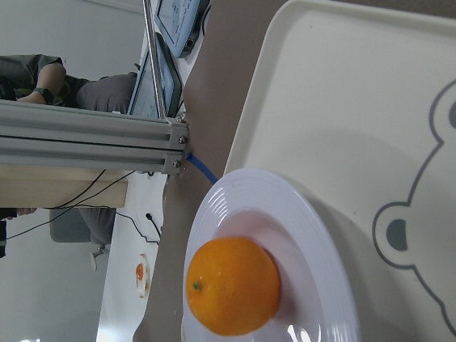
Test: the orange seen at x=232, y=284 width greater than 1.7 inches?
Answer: yes
